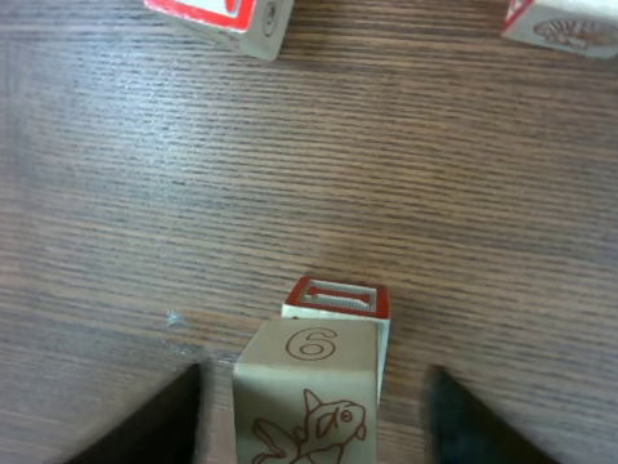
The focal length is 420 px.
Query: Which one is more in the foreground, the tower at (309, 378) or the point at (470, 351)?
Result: tower at (309, 378)
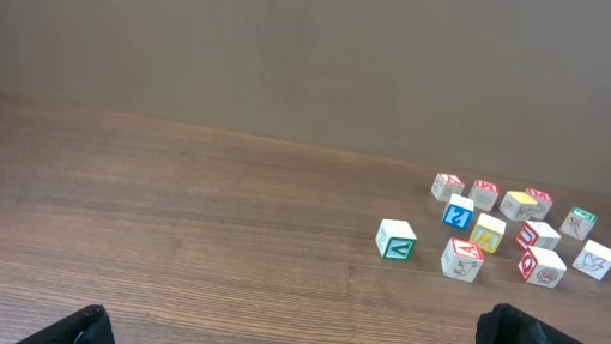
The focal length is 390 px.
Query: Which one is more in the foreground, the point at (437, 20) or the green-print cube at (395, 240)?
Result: green-print cube at (395, 240)
